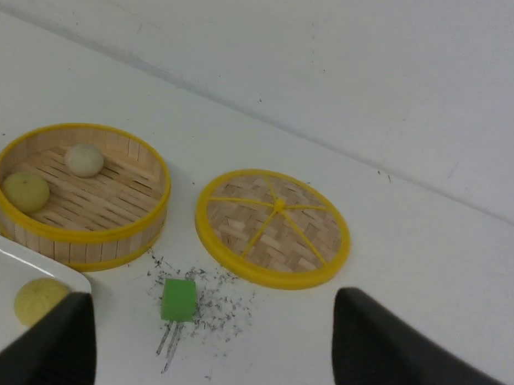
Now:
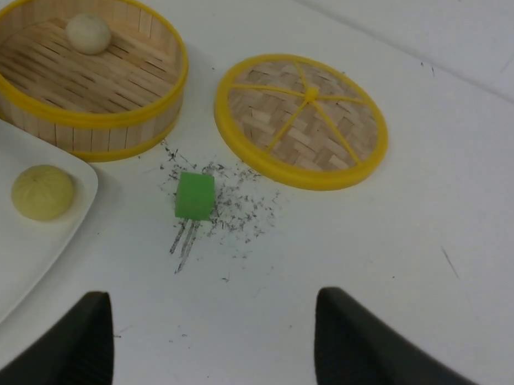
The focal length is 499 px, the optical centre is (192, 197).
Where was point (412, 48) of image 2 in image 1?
[368, 159]
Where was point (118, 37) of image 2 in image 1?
[110, 161]
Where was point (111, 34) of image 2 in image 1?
[104, 159]
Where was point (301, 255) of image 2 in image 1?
[278, 352]
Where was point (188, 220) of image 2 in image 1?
[173, 322]
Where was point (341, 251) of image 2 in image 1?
[314, 346]
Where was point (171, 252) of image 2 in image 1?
[157, 353]
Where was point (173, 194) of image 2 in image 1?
[159, 298]
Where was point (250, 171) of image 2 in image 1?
[228, 274]
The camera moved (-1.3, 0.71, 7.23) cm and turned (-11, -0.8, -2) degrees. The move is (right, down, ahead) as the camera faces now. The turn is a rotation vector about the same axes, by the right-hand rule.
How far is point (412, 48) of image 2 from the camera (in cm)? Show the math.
Match in image 1: (368, 159)
Lens distortion: small
With the camera's turn undone = (368, 159) rotated by (11, 0.8, 2) degrees = (385, 66)
Shift in x = 385 - 412 = -27 px
Pixels from centre = 385 - 192 = 193 px
Depth = (focal length * move right - pixels from centre * move ahead) / shift = (499 * (-1.3) - 193 * 7.23) / (-27) = (-648.7 - 1395.39) / (-27) = -2044.09 / (-27) = 75.7 cm
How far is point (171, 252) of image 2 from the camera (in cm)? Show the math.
Match in image 1: (157, 353)
Lens distortion: small
With the camera's turn undone = (157, 353) rotated by (11, 0.8, 2) degrees = (162, 251)
Shift in x = 162 - 171 = -9 px, too small to triangulate
Depth ≈ 49.0 cm
